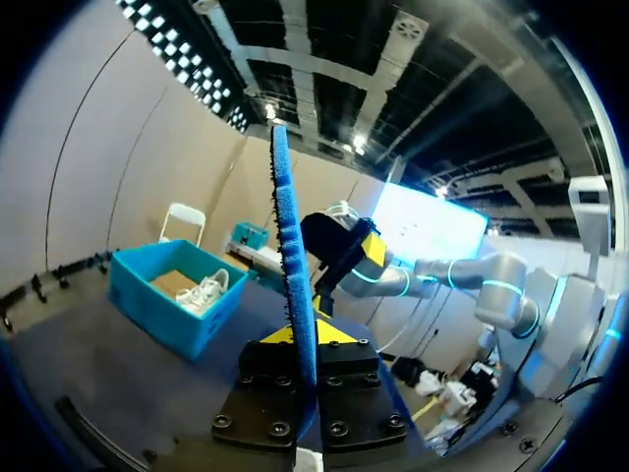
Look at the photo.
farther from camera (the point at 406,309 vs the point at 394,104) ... point at 394,104
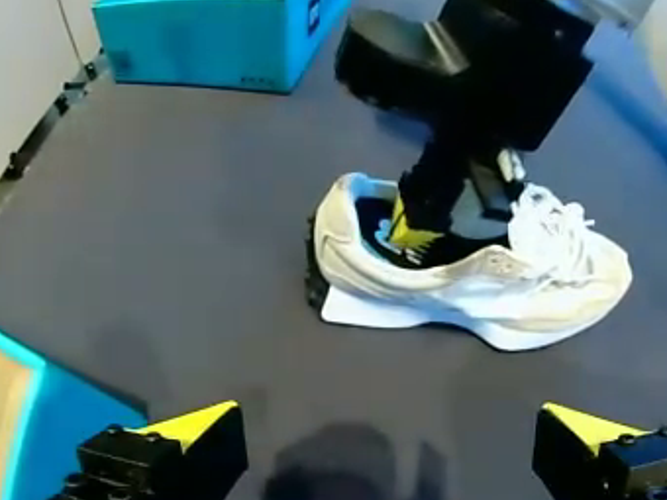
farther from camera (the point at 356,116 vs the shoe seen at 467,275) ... point at 356,116
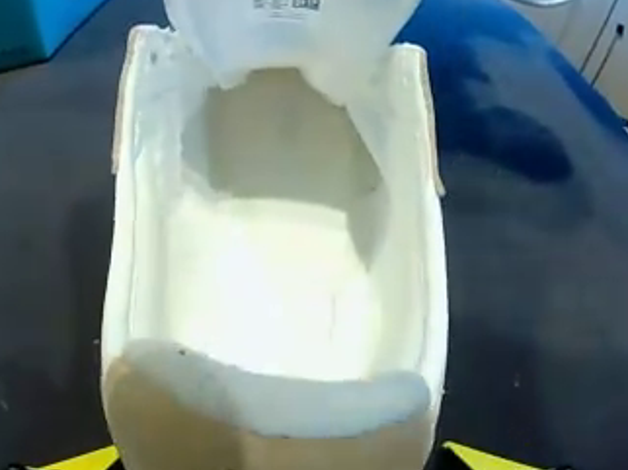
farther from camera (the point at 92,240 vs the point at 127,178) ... point at 92,240
